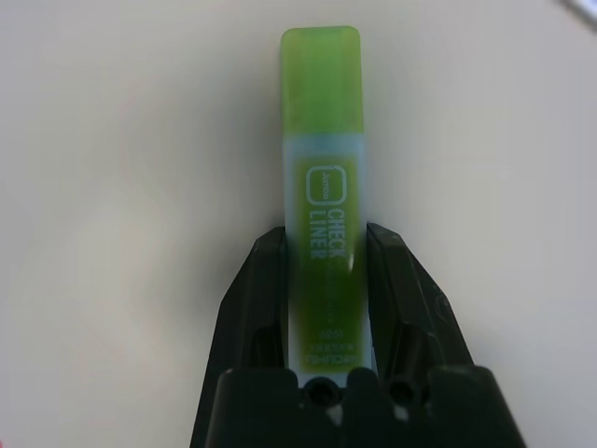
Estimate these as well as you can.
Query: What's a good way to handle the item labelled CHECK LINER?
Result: Hold it gently but firmly by its sides, and avoid pulling on the cap so it doesn't come off.
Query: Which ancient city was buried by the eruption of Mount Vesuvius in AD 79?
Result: Pompeii was buried by that eruption, along with nearby towns such as Herculaneum.
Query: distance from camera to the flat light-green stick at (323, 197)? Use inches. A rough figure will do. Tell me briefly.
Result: Depth: 4 inches.
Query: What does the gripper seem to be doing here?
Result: It seems to be picking up or holding a green highlighter pen between its two fingers.
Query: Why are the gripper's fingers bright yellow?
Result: They aren't yellow; the gripper's fingers are black.
